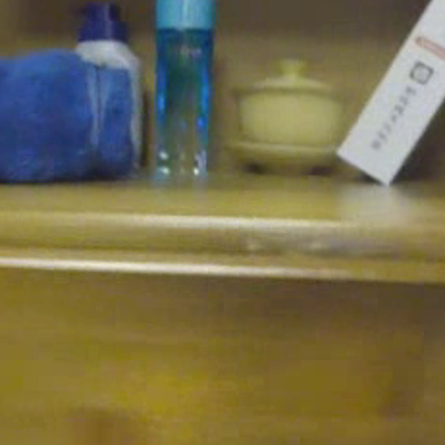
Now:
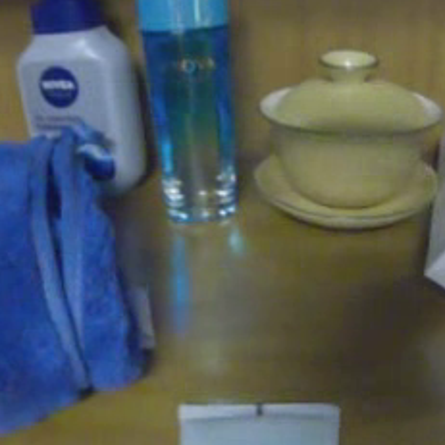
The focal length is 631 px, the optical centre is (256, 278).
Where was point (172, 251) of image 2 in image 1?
[156, 182]
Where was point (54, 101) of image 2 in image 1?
hidden
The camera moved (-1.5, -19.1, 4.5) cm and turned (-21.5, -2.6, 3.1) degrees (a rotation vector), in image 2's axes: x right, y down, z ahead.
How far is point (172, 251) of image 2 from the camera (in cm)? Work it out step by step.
Same point in image 1: (156, 182)
Lens distortion: too large to triangulate
Estimated depth ≈ 27.9 cm
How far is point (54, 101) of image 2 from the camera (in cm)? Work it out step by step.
Same point in image 1: hidden, so can't triangulate
Estimated depth ≈ 29.5 cm
